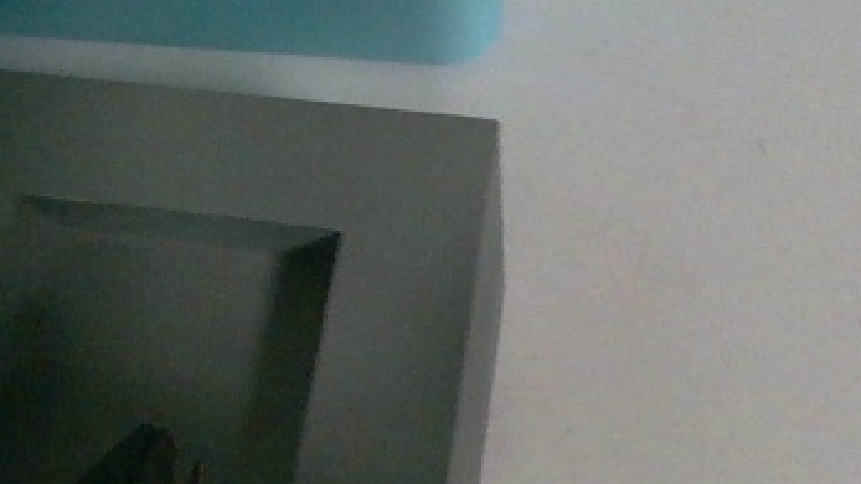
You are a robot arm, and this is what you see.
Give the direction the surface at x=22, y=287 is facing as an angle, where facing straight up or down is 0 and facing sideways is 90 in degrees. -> 69
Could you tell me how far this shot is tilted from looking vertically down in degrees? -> 20
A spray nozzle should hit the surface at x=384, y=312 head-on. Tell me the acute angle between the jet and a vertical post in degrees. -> 3
